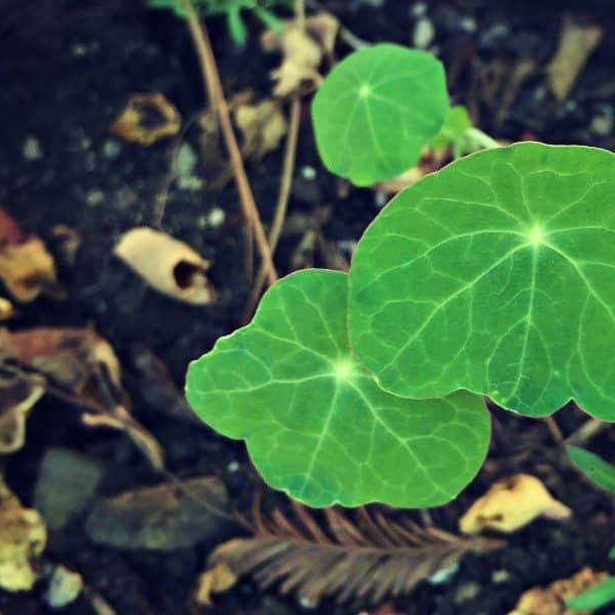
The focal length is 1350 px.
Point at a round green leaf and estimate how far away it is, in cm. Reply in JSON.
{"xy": [538, 285], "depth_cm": 20.8}
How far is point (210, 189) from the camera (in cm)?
27.6
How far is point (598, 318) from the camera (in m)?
0.21
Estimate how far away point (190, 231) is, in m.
0.27
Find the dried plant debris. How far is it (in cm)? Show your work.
Location: (338, 555)
Opposite edges: (207, 561), (500, 544)
Apparent span = sqrt((500 - 207)^2 + (561 - 544)^2) = 293 px
Physical span: about 5.4 cm
Depth = focal length * physical span / apparent span = 1350 * 5.4 / 293 = 24.9 cm
